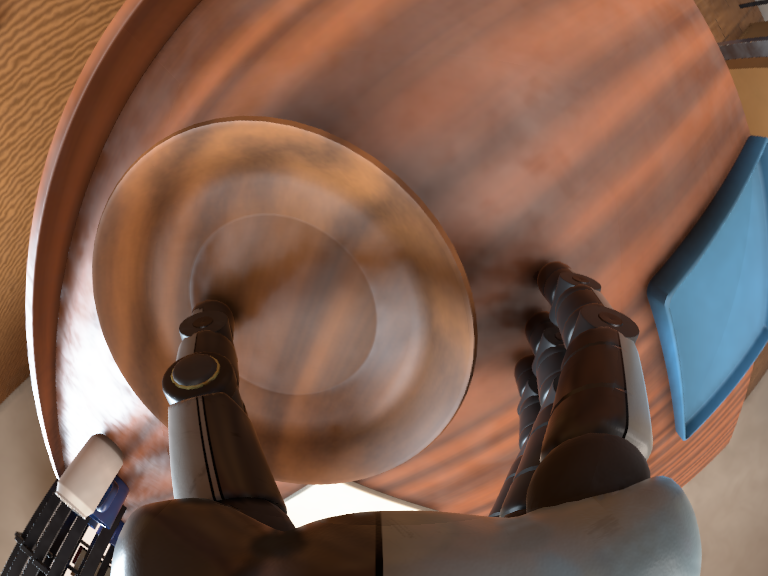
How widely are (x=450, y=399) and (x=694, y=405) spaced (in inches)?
15.10

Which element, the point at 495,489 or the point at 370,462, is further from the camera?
the point at 495,489

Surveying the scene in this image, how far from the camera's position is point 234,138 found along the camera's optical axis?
92mm

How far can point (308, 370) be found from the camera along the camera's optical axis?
0.175m

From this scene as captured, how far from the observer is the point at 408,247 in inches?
4.98

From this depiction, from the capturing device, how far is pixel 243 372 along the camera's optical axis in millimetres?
178

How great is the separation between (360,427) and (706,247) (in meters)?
0.266

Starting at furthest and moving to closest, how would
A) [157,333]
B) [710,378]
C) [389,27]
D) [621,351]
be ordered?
[710,378]
[157,333]
[389,27]
[621,351]

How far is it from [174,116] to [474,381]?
24.5 centimetres

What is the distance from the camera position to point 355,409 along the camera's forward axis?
0.578 feet

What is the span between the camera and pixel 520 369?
0.535 ft

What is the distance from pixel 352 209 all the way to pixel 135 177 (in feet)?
0.324

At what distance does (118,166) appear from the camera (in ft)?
0.425

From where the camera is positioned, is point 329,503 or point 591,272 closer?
point 591,272

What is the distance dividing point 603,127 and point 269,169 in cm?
17.8

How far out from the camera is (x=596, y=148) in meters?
0.127

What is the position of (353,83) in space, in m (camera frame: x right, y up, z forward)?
(-0.014, 0.097, 0.120)

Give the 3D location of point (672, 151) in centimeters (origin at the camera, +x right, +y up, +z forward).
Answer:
(19.2, 9.1, 12.0)

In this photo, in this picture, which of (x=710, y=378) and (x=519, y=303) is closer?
(x=519, y=303)

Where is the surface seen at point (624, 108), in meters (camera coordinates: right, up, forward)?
(0.141, 0.105, 0.115)

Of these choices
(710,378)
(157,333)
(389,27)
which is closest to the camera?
(389,27)

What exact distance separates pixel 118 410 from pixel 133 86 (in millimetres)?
312

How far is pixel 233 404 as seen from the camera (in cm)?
8.4
